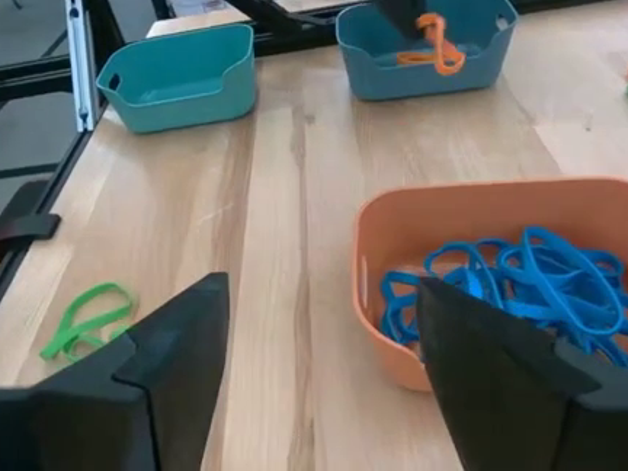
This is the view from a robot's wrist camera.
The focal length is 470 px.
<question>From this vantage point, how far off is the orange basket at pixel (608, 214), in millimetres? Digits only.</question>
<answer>252</answer>
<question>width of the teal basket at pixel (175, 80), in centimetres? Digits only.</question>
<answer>14.2</answer>
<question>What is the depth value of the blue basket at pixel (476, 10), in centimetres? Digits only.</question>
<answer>46.0</answer>
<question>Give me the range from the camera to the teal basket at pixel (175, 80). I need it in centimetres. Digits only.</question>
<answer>52.7</answer>
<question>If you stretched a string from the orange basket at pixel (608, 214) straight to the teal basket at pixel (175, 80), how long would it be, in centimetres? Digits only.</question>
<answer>43.0</answer>
